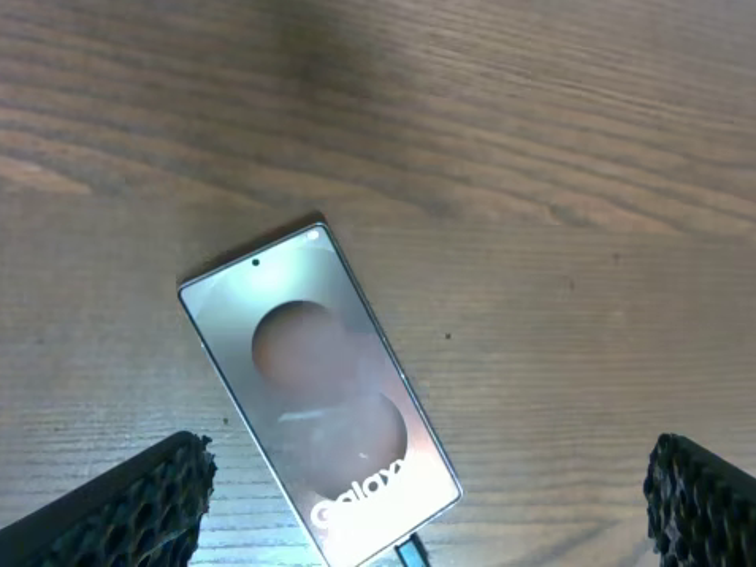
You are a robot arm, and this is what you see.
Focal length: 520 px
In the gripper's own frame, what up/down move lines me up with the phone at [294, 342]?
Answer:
Down: 7.1 cm.
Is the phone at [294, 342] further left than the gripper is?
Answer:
Yes.
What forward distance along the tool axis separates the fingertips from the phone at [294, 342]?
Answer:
15.1 cm.
